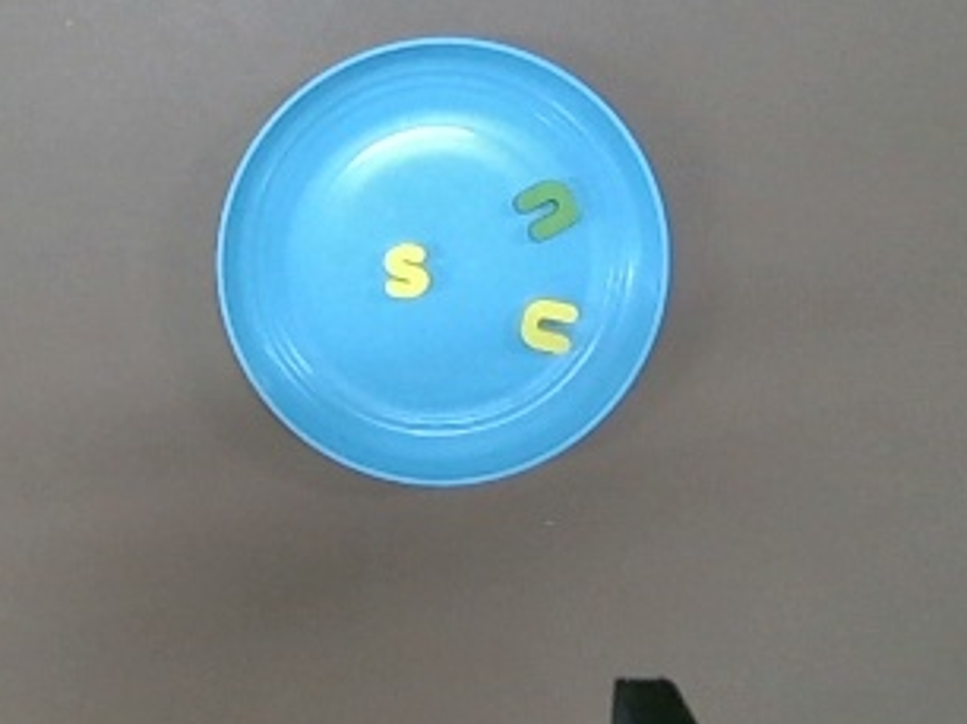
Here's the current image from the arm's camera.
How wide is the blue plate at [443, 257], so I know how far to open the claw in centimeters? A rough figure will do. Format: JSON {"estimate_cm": 20}
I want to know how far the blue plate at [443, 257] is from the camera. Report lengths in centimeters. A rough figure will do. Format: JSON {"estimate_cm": 55}
